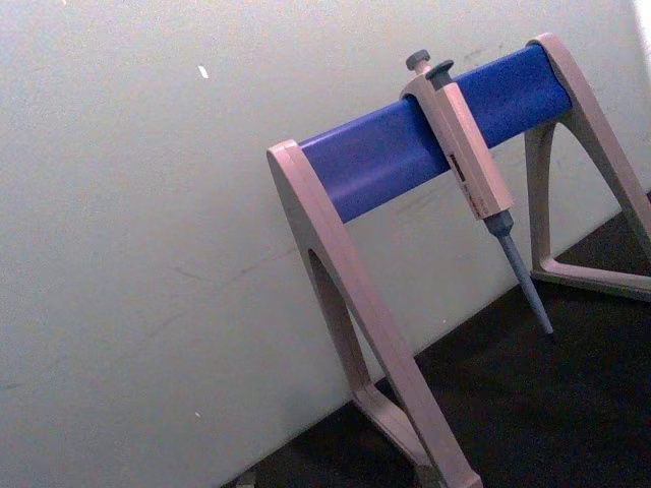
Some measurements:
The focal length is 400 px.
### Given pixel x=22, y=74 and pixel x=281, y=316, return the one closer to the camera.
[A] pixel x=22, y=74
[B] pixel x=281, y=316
A

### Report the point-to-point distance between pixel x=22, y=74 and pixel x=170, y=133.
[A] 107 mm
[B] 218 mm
A

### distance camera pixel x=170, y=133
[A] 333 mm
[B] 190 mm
A

